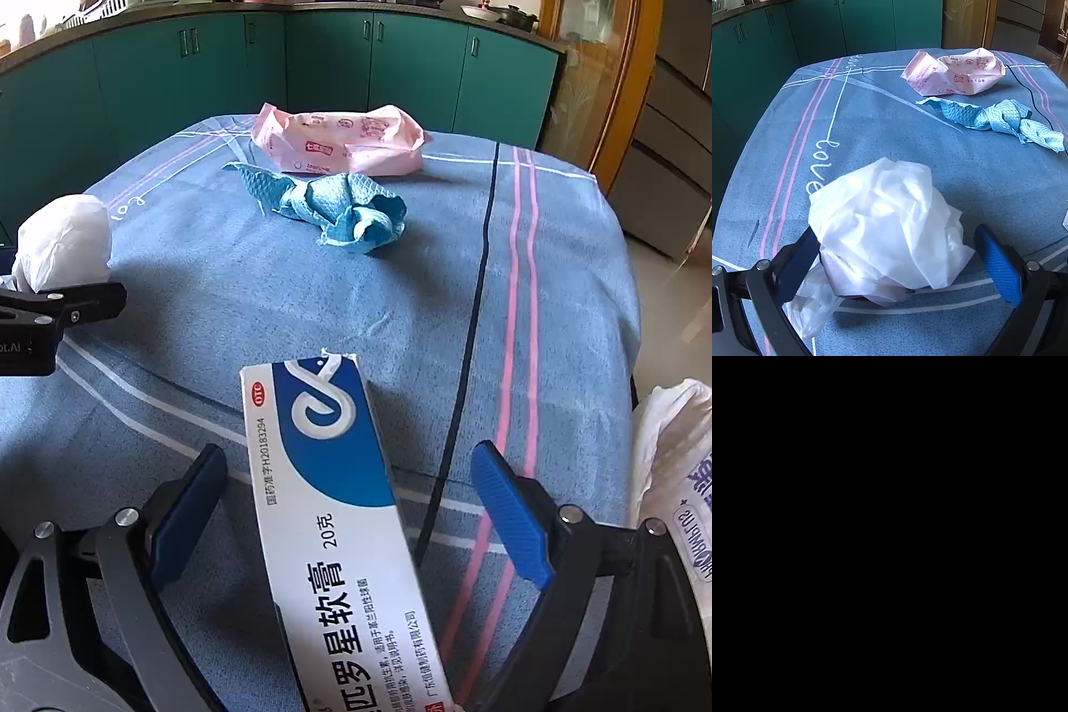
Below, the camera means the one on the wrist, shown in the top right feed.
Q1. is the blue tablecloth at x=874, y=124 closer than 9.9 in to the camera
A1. Yes

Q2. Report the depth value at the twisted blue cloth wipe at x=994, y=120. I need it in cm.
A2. ~16.1 cm

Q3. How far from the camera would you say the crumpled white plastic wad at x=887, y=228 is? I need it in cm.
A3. ~8.1 cm

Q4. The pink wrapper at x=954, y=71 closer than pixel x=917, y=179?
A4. No

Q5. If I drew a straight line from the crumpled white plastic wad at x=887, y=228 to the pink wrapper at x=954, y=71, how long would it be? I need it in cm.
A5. ~19.3 cm

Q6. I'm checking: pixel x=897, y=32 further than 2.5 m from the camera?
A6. No

